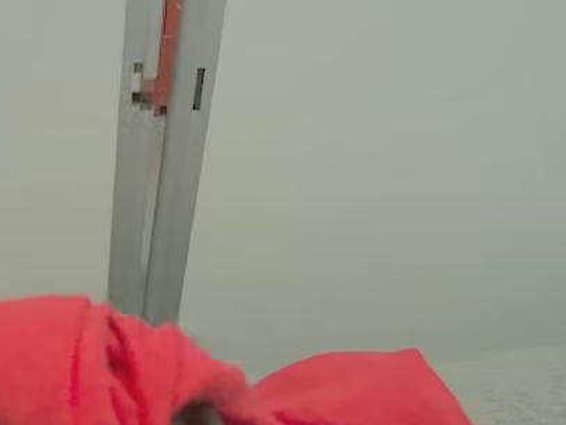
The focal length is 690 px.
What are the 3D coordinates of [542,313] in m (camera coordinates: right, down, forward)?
(0.316, 0.130, 0.930)

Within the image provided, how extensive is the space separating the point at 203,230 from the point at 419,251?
25.7 centimetres

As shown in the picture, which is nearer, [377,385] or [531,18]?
[377,385]

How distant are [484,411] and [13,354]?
400mm

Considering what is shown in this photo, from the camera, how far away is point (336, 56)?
0.676 m

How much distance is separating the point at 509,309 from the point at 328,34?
17.07 inches

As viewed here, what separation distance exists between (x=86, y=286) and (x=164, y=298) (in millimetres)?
85

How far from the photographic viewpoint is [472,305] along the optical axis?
87.4 cm

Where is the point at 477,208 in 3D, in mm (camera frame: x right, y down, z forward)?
(205, 0, 817)

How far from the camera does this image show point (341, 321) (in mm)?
796

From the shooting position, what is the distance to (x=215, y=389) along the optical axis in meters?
0.098

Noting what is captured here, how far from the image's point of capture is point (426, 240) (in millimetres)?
804

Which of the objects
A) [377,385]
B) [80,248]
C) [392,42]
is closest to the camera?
[377,385]

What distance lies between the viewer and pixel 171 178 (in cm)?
64.8

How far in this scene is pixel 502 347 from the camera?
0.921m

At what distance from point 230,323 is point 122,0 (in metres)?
0.339

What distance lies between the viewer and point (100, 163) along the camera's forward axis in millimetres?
608

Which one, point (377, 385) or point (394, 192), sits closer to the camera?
point (377, 385)

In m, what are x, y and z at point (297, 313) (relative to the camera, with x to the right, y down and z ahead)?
(0.016, 0.111, 0.767)

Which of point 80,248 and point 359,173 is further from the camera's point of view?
point 359,173

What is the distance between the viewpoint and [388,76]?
70.8 cm

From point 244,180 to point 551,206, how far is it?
38.1 centimetres

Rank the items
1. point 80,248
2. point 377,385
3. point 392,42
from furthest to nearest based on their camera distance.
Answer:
point 392,42
point 80,248
point 377,385
